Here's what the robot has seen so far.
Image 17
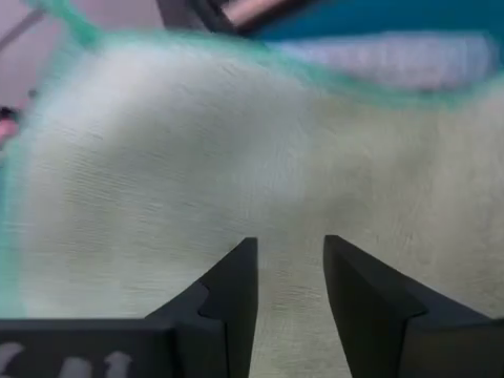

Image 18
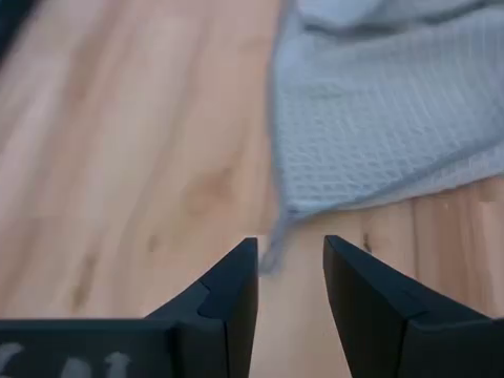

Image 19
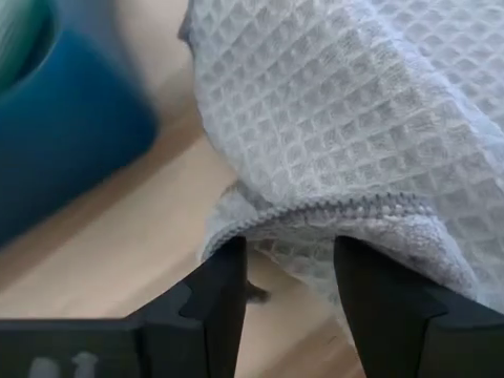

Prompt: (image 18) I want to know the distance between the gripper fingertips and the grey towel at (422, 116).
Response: 148 millimetres

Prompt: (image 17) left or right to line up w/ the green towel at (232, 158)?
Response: Left

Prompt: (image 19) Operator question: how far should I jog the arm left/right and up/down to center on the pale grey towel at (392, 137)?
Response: Right by 31 millimetres, up by 36 millimetres

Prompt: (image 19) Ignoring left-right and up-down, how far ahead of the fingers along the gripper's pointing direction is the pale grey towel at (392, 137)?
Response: 6 millimetres

